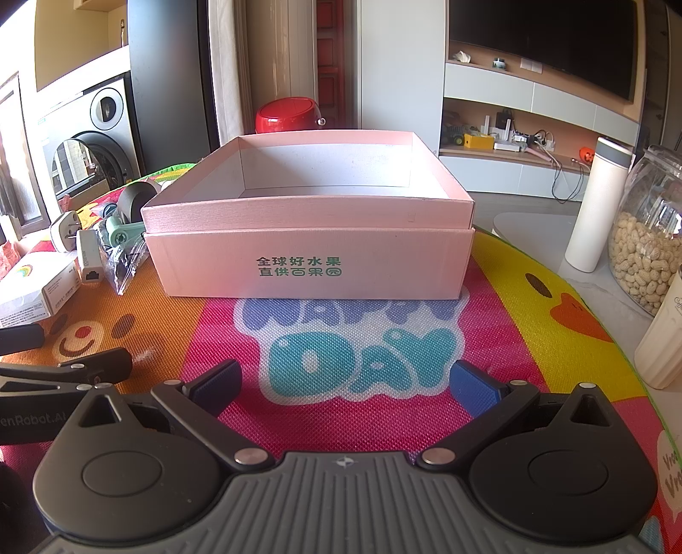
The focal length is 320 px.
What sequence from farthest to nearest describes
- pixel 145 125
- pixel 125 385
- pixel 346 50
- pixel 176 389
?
1. pixel 346 50
2. pixel 145 125
3. pixel 125 385
4. pixel 176 389

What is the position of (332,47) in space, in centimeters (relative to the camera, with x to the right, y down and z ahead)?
(-7.6, -144.9, 150.8)

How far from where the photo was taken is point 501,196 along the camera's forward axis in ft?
6.105

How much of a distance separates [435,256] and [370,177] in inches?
8.48

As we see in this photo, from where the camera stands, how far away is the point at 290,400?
0.466 ft

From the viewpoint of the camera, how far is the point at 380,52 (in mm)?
1328

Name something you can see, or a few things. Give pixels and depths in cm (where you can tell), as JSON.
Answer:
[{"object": "white flask", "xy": [596, 205], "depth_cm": 37.3}, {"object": "cream bottle", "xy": [660, 341]}]

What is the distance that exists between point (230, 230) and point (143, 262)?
0.452ft

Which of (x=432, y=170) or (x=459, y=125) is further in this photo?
(x=459, y=125)

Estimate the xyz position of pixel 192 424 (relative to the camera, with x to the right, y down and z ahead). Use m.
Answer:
(-0.037, 0.033, 0.065)

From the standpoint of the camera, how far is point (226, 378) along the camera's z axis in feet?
0.368

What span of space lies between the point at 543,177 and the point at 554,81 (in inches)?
29.94

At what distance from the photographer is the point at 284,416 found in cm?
13.5

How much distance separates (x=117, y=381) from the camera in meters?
0.121

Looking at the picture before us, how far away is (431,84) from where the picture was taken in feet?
4.729

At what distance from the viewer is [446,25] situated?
47.28 inches

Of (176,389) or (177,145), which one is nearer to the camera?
(176,389)

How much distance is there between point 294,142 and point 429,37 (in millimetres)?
1583
